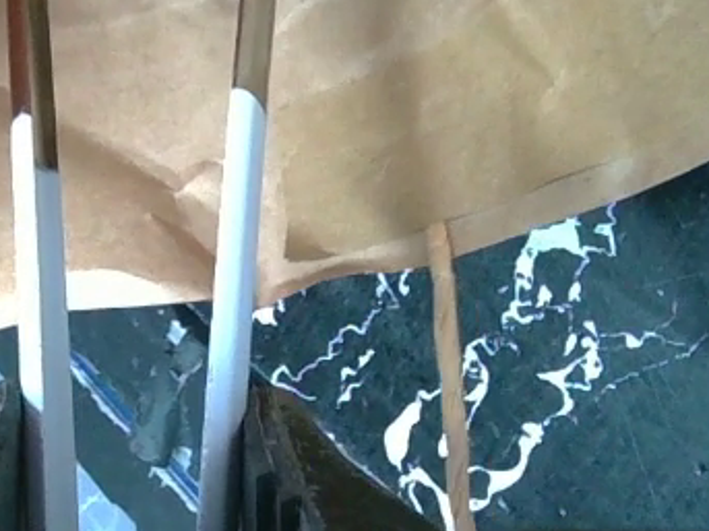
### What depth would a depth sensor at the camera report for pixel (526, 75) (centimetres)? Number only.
19.1

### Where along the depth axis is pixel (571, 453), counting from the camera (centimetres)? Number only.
25.4

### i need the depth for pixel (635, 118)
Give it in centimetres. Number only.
18.0

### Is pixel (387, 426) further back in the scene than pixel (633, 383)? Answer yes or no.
yes

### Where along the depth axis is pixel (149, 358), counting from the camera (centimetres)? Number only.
36.6

